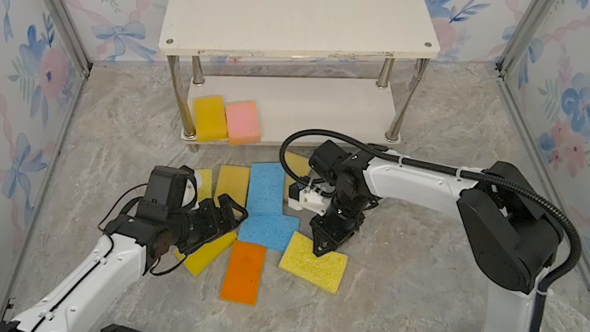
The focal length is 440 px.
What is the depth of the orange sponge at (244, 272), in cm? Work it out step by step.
Endpoints: (238, 301), (250, 242)
Real size ≈ 11.4 cm
Apparent size = √((250 − 238)² + (301 − 242)²) = 60 px
Depth = focal length × real size ÷ apparent size = 440 × 11.4 ÷ 60 = 83.6 cm
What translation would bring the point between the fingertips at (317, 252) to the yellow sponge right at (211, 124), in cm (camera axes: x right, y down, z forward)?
-22.8, -25.4, 10.7
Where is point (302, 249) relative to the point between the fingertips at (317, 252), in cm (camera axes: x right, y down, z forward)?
-3.2, -0.9, -0.6
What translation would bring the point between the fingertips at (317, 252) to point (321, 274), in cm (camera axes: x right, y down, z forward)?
0.4, 3.3, -2.8
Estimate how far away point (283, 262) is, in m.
0.863
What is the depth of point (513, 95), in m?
1.234
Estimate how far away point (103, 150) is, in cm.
105.6
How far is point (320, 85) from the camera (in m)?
1.099
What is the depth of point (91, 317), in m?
0.492
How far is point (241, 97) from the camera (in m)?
1.074
